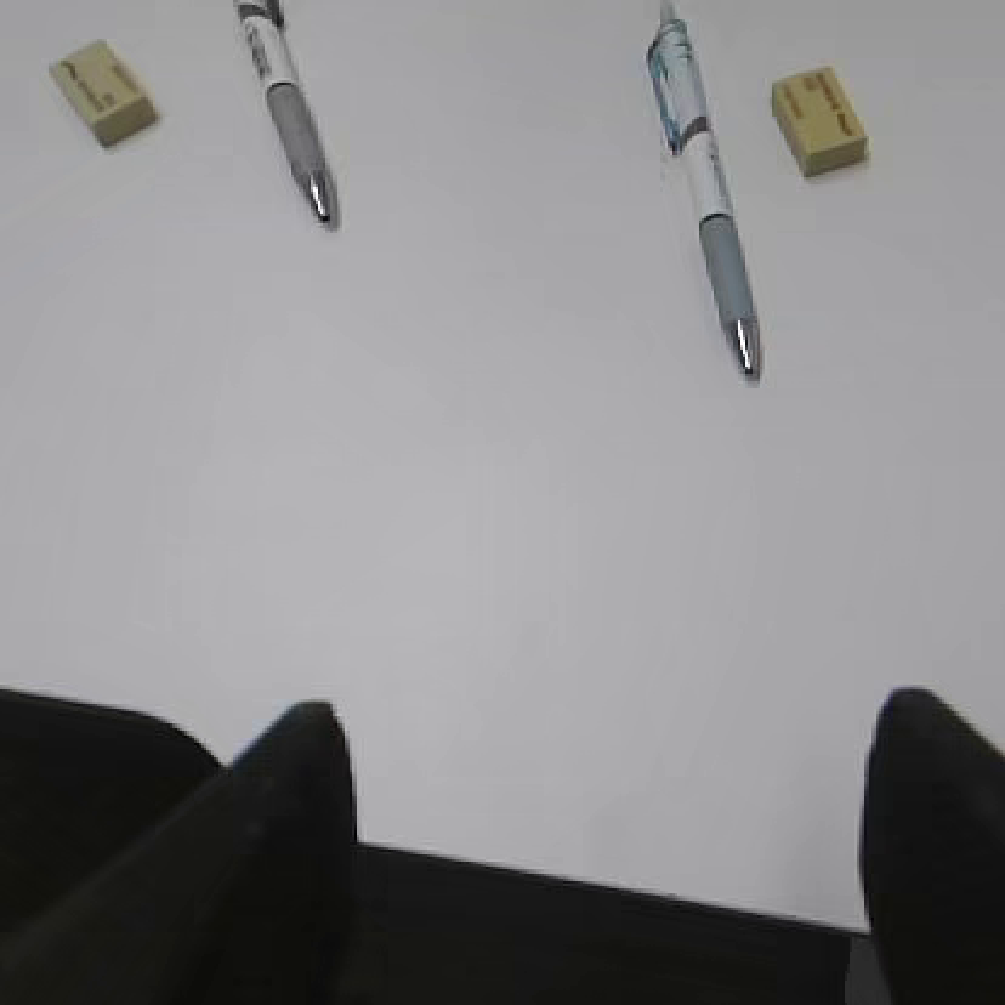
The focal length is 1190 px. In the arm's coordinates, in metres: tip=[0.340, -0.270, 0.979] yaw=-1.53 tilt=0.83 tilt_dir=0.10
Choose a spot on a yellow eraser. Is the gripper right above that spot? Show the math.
Yellow eraser: pixel (824, 132)
Where the gripper would land: (658, 943)
Error right in the picture ≈ 0.060 m
Error up in the picture ≈ 0.242 m
Picture right, in the arm's axes = (cos(yaw), sin(yaw)) = (cos(-1.53), sin(-1.53)) = (0.041, -0.999)
Picture up, in the arm's axes = (-sin(yaw), cos(yaw)) = (0.999, 0.041)
Move = error right · picture right + error up · picture up = 0.060 · (0.041, -0.999) + 0.242 · (0.999, 0.041) = (0.244, -0.050) m
New position = tip + move = (0.340, -0.270) + (0.244, -0.050) = (0.584, -0.320) m
Distance to move = √(0.244² + (-0.050)²) = 0.249 m
Lined up (within 0.02 m)? 0.249 ≥ 0.02, so no
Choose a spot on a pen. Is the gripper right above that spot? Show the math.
Pen: pixel (673, 61)
Where the gripper would land: (658, 943)
Error right in the picture ≈ 0.013 m
Error up in the picture ≈ 0.276 m
Picture right, in the arm's axes = (cos(yaw), sin(yaw)) = (cos(-1.53), sin(-1.53)) = (0.041, -0.999)
Picture up, in the arm's axes = (-sin(yaw), cos(yaw)) = (0.999, 0.041)
Move = error right · picture right + error up · picture up = 0.013 · (0.041, -0.999) + 0.276 · (0.999, 0.041) = (0.276, -0.002) m
New position = tip + move = (0.340, -0.270) + (0.276, -0.002) = (0.616, -0.272) m
Distance to move = √(0.276² + (-0.002)²) = 0.276 m
Lined up (within 0.02 m)? 0.276 ≥ 0.02, so no
